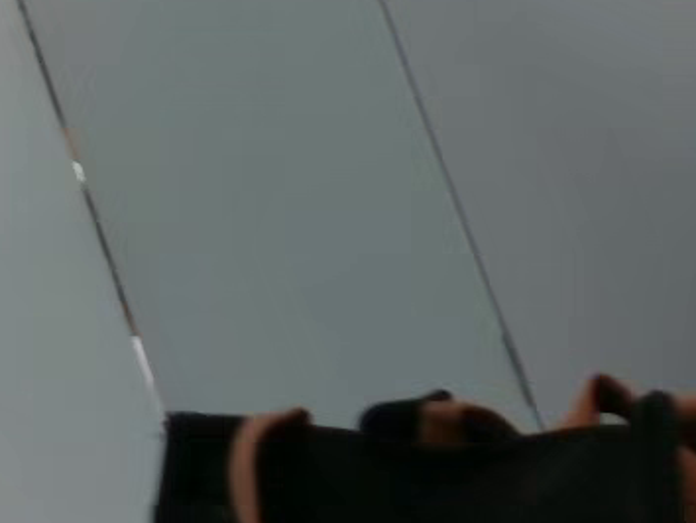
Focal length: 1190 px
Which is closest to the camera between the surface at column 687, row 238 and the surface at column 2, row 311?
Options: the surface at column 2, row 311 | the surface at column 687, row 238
the surface at column 687, row 238
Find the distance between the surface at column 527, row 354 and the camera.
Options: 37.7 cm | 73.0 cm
73.0 cm
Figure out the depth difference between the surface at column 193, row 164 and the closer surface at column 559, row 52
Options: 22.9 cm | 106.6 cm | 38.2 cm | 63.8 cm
22.9 cm
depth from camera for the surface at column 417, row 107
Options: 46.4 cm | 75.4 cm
75.4 cm
